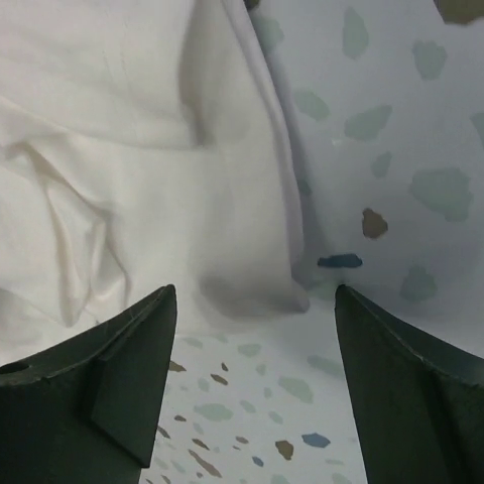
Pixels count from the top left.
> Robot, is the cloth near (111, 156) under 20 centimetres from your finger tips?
Yes
